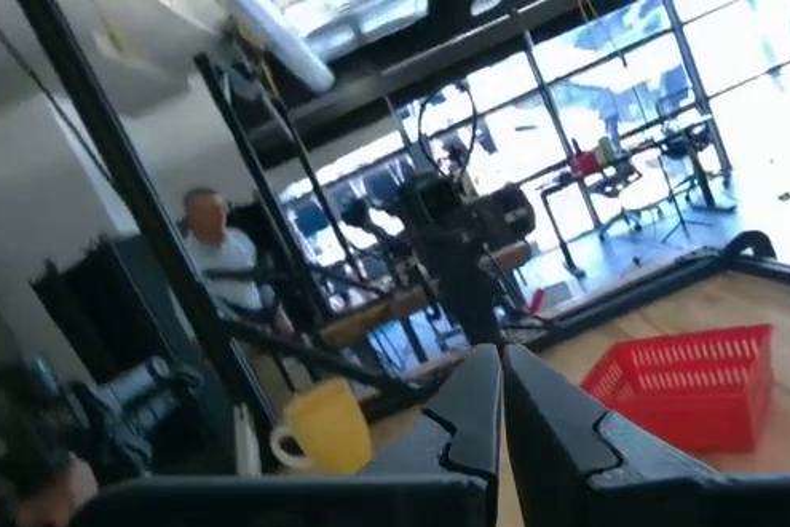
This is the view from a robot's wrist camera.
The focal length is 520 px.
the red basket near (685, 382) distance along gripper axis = 33.0 cm
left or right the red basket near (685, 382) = Right
